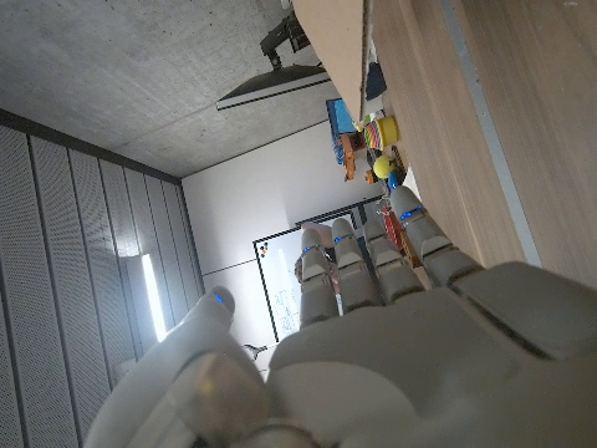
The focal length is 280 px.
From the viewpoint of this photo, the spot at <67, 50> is 111.9 centimetres away.
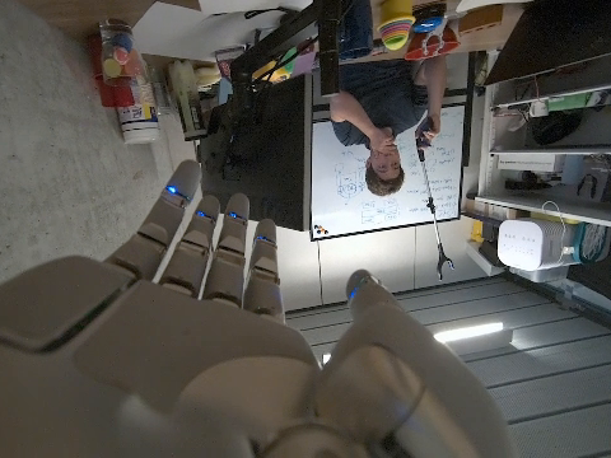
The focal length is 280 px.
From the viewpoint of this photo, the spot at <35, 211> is 42.8 centimetres away.
